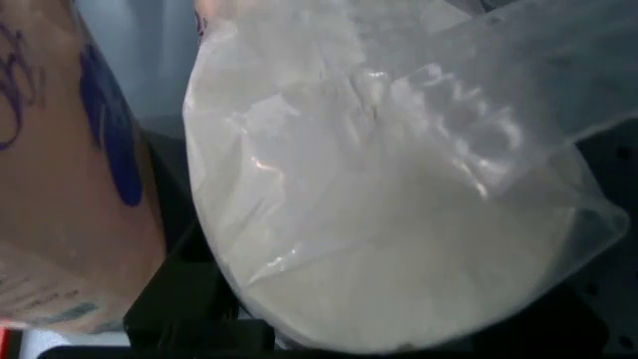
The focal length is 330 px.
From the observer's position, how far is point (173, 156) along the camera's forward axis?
0.834 ft

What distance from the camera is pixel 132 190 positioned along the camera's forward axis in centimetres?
18.1

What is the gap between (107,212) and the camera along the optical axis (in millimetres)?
151

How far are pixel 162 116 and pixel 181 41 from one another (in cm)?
9.7

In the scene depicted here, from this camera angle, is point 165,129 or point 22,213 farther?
point 165,129

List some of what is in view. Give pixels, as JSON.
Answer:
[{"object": "clear-wrapped roll pack", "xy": [400, 219]}]

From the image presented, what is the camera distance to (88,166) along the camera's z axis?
137 mm

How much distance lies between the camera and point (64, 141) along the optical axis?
12.2 cm

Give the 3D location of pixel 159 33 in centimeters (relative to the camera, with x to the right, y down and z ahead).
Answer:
(-15.5, -14.4, 31.9)

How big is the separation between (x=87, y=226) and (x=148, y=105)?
16.7cm

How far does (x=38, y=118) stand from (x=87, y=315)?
109 millimetres

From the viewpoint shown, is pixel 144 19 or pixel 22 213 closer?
pixel 22 213

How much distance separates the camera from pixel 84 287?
0.474 ft

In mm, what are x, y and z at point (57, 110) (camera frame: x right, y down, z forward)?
(-95, -26, 119)

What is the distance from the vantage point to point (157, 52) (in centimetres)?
30.6

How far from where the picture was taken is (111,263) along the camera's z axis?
15.7cm

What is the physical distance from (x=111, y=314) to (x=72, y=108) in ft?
0.381

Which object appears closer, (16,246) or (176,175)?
(16,246)
